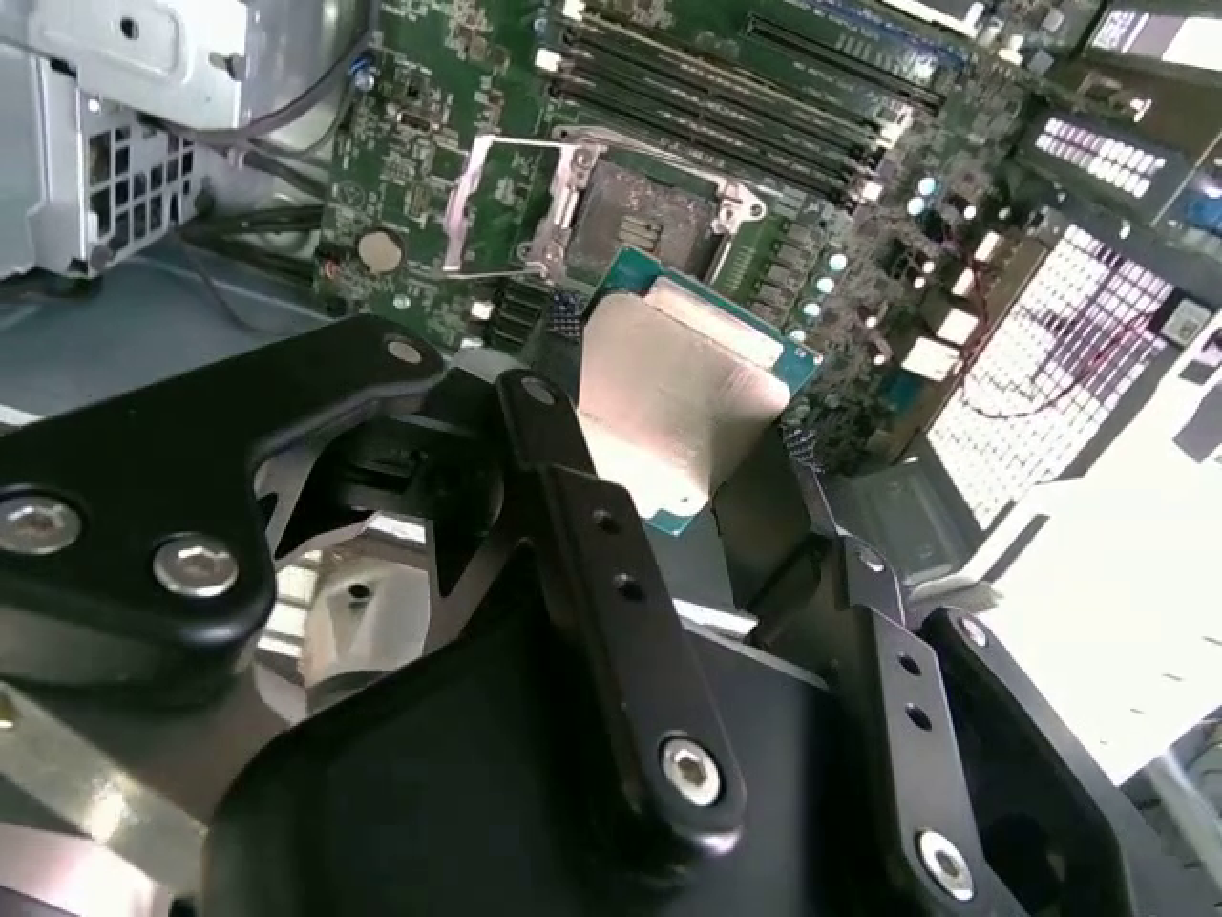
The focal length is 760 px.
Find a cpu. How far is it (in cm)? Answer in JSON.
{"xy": [669, 411], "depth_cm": 14.8}
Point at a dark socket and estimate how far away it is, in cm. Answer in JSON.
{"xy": [640, 220], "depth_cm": 35.1}
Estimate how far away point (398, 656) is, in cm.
42.8
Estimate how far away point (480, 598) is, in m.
0.094
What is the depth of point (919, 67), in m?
0.314
